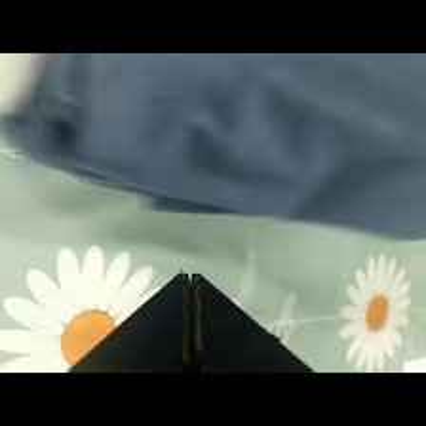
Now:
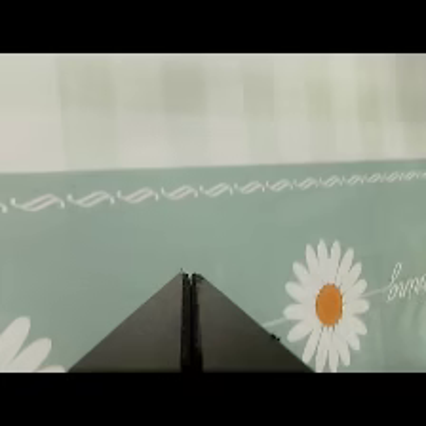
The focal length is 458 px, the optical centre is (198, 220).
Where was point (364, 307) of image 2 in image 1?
[403, 321]
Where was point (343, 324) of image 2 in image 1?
[384, 331]
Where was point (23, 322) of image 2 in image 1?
[148, 276]
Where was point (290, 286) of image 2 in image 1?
[349, 289]
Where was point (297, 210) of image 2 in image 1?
[368, 223]
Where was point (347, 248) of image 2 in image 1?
[400, 265]
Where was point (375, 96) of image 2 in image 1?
out of view
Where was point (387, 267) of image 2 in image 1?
out of view
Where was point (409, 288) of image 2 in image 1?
out of view
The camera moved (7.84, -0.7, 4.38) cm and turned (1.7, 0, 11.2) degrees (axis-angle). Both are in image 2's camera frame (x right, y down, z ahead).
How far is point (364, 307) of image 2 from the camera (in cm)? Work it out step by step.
Match in image 1: (403, 321)
Lens distortion: small
Without the rotation = (403, 321) rotated by (-1.7, 0, -11.2) degrees = (421, 293)
Shift in x = 421 - 364 = 57 px
Pixels from centre = 421 - 198 = 223 px
Depth = (focal length * move right - pixels from centre * move ahead) / shift = (458 * 7.84 - 223 * 4.38) / 57 = (3590.72 - 976.74) / 57 = 2613.98 / 57 = 45.9 cm
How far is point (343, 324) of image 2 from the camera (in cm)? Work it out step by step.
Match in image 1: (384, 331)
Lens distortion: small
Without the rotation = (384, 331) rotated by (-1.7, 0, -11.2) degrees = (405, 307)
Shift in x = 405 - 343 = 62 px
Pixels from centre = 405 - 198 = 207 px
Depth = (focal length * move right - pixels from centre * move ahead) / shift = (458 * 7.84 - 207 * 4.38) / 62 = (3590.72 - 906.66) / 62 = 2684.06 / 62 = 43.3 cm
